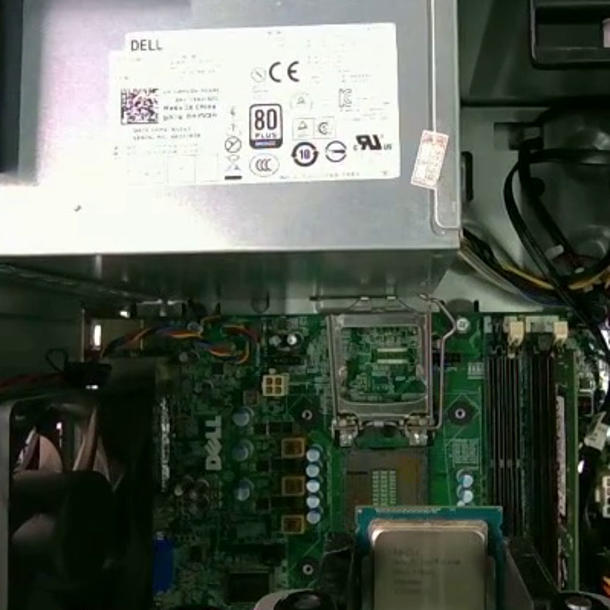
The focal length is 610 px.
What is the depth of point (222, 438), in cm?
29.8
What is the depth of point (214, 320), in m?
0.30
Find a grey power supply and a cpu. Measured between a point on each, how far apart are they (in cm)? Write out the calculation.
Grey power supply: pixel (214, 115), depth ≈ 16.1 cm
Cpu: pixel (430, 575), depth ≈ 14.8 cm
Difference in the image plane ≈ 13.1 cm
Depth difference = 16.1 − 14.8 = 1.3 cm
Straight-line distance = √(difference in the image plane² + depth difference²) = √(13.1² + 1.3²) = 13.2 cm
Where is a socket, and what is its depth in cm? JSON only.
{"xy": [389, 480], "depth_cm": 29.4}
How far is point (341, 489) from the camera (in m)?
0.29
